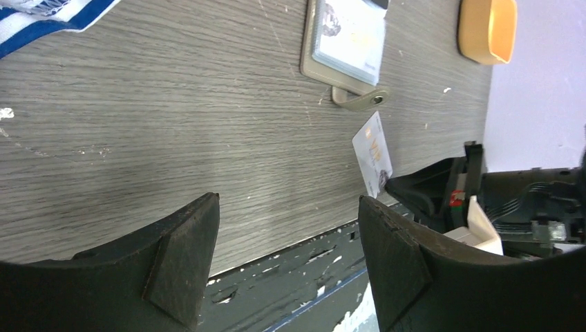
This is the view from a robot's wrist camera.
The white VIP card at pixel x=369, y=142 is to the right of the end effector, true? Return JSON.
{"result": true}
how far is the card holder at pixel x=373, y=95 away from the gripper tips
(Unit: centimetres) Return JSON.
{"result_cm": 13.0}
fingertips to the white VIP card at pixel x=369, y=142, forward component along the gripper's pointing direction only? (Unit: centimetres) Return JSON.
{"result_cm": 13.4}
